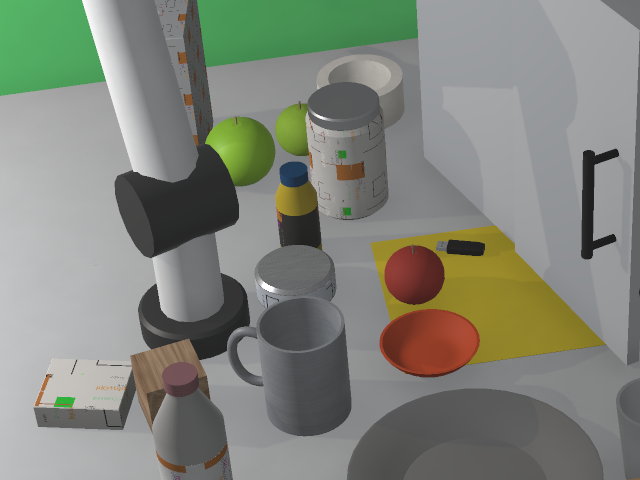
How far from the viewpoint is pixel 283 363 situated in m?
1.636

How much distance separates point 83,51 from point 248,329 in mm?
665

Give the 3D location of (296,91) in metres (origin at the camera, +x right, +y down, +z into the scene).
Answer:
(-0.029, -0.186, 2.186)

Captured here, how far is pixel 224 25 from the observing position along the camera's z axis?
2217 mm

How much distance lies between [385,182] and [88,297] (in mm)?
354

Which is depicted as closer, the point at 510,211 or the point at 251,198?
the point at 510,211

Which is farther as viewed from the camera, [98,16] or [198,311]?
[198,311]

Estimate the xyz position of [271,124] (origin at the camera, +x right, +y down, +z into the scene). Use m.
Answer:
(-0.059, -0.141, 2.130)

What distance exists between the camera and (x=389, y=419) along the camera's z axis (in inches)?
65.62

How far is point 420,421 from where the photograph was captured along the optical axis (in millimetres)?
1671

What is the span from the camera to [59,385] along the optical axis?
1.732 meters

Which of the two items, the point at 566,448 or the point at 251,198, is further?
the point at 251,198

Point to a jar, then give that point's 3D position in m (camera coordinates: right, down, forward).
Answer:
(347, 150), at (0.030, -0.097, 1.898)

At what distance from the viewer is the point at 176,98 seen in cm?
168.3

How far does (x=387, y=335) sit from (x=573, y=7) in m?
0.389

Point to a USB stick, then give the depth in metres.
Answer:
(461, 247), 1.889 metres

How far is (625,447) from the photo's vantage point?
1.572 metres

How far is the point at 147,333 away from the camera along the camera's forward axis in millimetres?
1792

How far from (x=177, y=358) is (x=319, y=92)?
38.3cm
